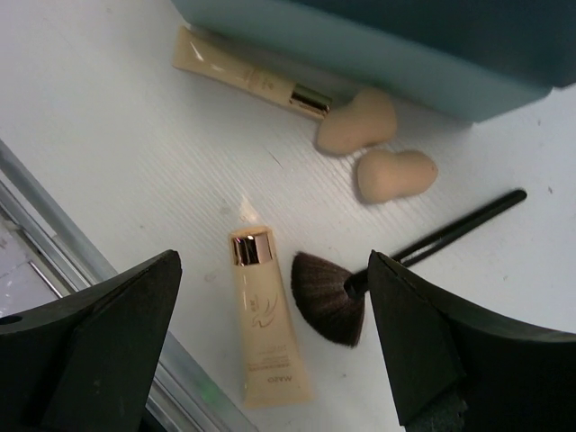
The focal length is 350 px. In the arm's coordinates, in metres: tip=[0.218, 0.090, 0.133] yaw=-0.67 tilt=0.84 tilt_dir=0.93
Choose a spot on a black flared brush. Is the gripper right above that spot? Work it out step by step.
Black flared brush: at (333, 297)
Going straight down, the gripper lands at: (285, 235)
Error right in the picture ≈ 0.037 m
Error up in the picture ≈ -0.046 m
Picture right, in the arm's axes = (cos(yaw), sin(yaw)) = (cos(-0.67), sin(-0.67)) = (0.784, -0.621)
Picture up, in the arm's axes = (-sin(yaw), cos(yaw)) = (0.621, 0.784)
Move = error right * picture right + error up * picture up = 0.037 * (0.784, -0.621) + (-0.046) * (0.621, 0.784) = (0.000, -0.059) m
Target = tip + move = (0.218, 0.090) + (0.000, -0.059) = (0.218, 0.031) m
Distance to move = sqrt(0.000^2 + (-0.059)^2) = 0.059 m
Lined up (within 0.02 m)? 0.059 >= 0.02, so no
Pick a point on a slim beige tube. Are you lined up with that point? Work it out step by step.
Slim beige tube: at (247, 72)
Going straight down, the gripper lands at: (285, 235)
Error right in the picture ≈ -0.027 m
Error up in the picture ≈ 0.121 m
Picture right, in the arm's axes = (cos(yaw), sin(yaw)) = (cos(-0.67), sin(-0.67)) = (0.784, -0.621)
Picture up, in the arm's axes = (-sin(yaw), cos(yaw)) = (0.621, 0.784)
Move = error right * picture right + error up * picture up = -0.027 * (0.784, -0.621) + 0.121 * (0.621, 0.784) = (0.054, 0.112) m
Target = tip + move = (0.218, 0.090) + (0.054, 0.112) = (0.272, 0.202) m
Distance to move = sqrt(0.054^2 + 0.112^2) = 0.124 m
Lined up (within 0.02 m)? 0.124 >= 0.02, so no
